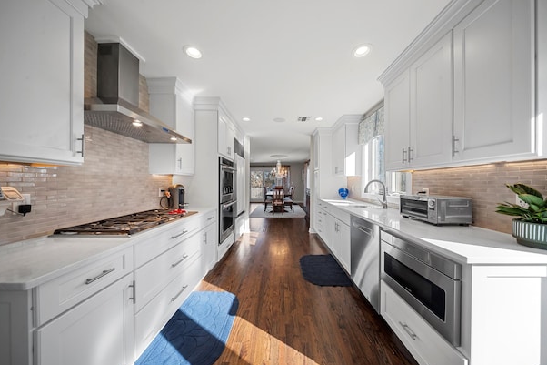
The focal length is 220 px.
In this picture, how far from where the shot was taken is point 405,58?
1.95 m

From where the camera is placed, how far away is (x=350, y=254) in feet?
8.54

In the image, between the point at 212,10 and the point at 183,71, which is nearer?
the point at 212,10

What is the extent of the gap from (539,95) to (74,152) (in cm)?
251

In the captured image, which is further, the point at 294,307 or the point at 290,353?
the point at 294,307

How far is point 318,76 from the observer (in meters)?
2.49

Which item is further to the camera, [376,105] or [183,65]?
[376,105]

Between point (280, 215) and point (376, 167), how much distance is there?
15.5ft

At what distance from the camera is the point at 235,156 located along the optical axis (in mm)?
4442

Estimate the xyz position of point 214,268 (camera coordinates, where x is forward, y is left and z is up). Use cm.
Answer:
(309, 82, -120)

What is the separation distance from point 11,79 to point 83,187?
908 millimetres

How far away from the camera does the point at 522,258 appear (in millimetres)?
991

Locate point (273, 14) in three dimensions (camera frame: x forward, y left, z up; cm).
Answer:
(155, 0, 121)

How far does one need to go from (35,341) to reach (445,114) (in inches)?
98.5

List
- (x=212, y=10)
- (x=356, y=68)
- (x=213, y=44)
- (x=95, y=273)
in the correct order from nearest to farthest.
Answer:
(x=95, y=273) < (x=212, y=10) < (x=213, y=44) < (x=356, y=68)

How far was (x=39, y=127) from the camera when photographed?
1.18 meters

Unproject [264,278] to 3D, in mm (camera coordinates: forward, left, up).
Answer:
(2805, 109, -1214)

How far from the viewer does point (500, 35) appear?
1.14 meters

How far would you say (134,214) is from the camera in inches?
88.9

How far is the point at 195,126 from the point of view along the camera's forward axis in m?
3.23

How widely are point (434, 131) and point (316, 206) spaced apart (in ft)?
11.6

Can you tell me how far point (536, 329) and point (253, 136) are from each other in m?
5.52

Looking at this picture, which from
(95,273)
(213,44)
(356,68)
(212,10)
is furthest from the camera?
(356,68)
